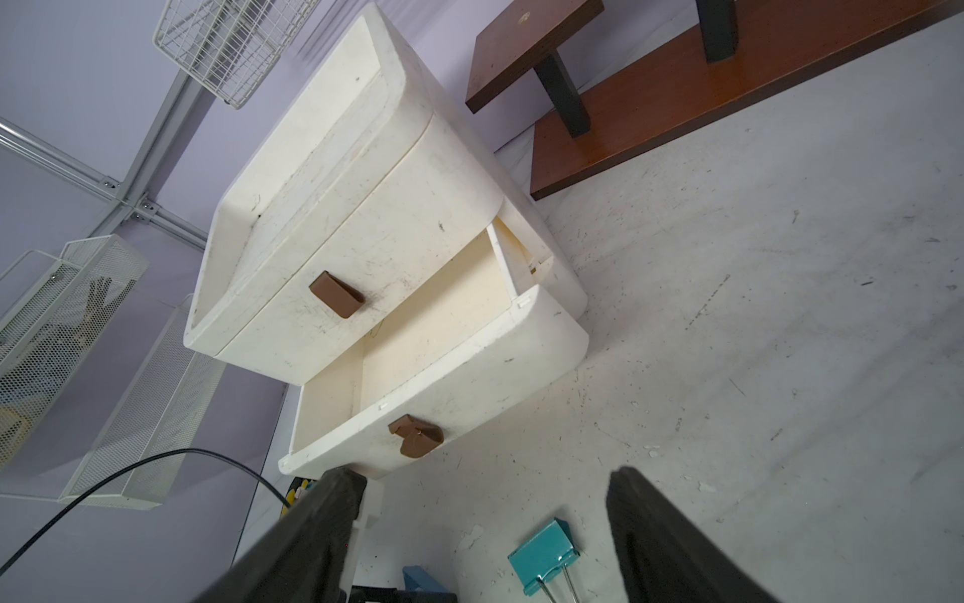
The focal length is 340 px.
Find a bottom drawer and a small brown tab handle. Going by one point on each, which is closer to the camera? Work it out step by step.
Bottom drawer: pixel (470, 346), depth ≈ 22.4 cm
Small brown tab handle: pixel (419, 434), depth ≈ 24.9 cm
Compare the depths: 22.4 < 24.9
Closer: bottom drawer
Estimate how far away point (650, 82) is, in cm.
41.3
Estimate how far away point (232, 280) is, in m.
0.326
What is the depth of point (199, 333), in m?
0.267
